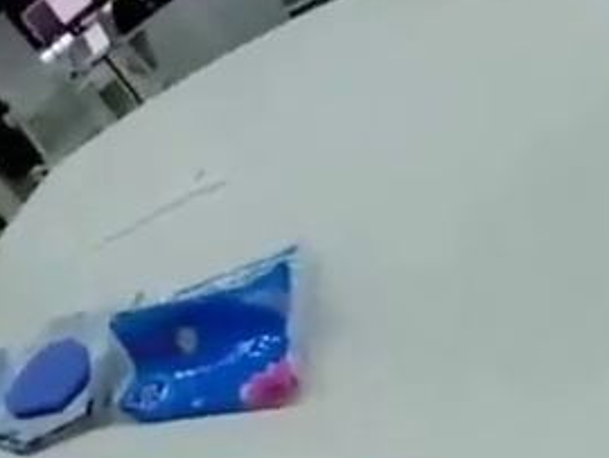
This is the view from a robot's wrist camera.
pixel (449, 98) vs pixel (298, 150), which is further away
Pixel (298, 150)

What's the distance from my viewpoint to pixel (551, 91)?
12.4 in

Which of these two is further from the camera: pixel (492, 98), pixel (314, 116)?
Pixel (314, 116)

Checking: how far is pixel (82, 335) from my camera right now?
14.3 in

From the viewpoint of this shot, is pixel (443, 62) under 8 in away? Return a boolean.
False

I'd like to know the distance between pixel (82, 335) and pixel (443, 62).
16.5 in

